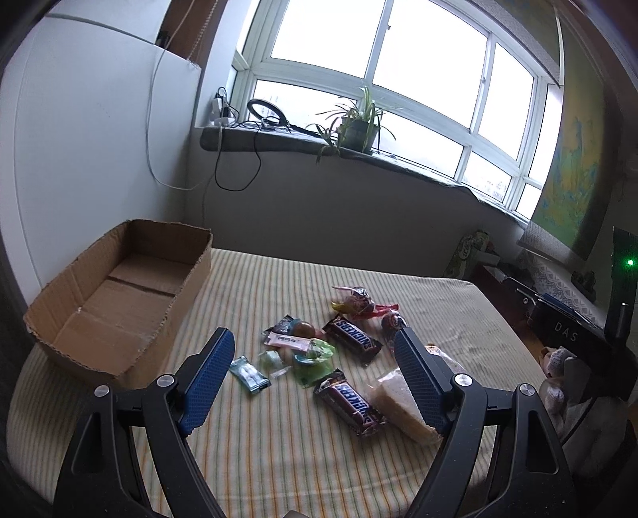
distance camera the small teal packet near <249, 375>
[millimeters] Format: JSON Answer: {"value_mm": 224}
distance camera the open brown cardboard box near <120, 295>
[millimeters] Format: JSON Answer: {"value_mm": 256}
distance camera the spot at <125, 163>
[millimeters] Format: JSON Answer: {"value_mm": 337}
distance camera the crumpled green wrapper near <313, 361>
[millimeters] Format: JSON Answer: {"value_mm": 247}
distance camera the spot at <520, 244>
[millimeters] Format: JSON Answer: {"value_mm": 949}
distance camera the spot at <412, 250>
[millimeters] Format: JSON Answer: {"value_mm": 924}
